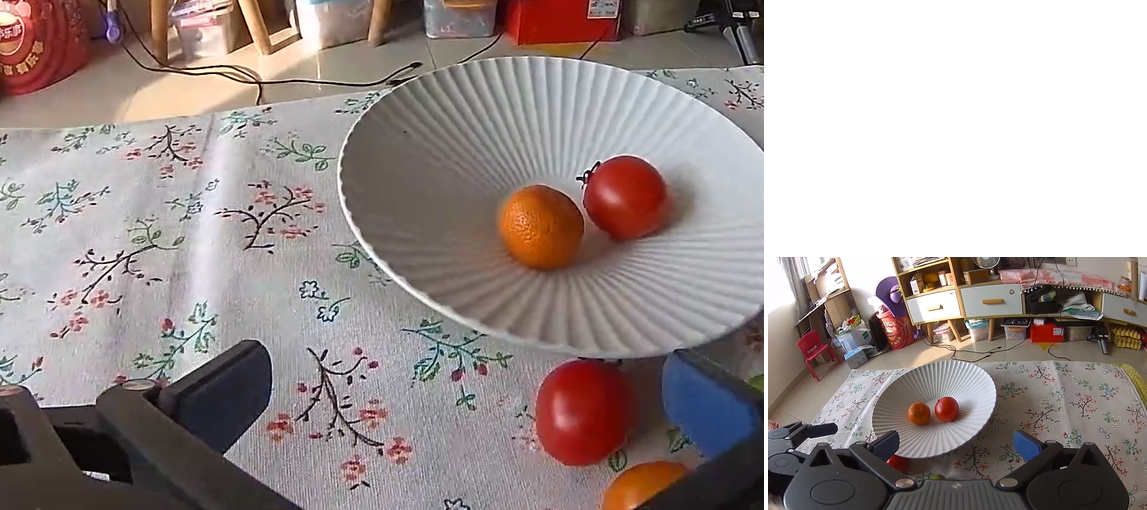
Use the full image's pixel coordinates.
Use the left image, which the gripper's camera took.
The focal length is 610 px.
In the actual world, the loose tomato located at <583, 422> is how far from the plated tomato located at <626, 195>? 11.3 cm
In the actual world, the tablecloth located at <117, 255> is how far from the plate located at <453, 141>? 17.9 cm
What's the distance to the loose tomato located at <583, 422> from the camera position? 19.1 cm
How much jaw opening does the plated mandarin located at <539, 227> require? 3.8 cm
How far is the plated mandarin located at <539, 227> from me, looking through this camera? 25.0 cm
